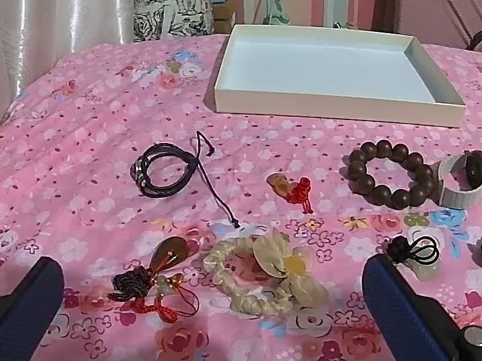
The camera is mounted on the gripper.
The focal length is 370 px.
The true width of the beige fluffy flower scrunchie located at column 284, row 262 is 69 mm.
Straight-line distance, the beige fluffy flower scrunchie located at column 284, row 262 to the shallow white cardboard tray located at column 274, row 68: 368 mm.
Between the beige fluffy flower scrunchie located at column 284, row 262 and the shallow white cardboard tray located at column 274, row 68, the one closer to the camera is the beige fluffy flower scrunchie.
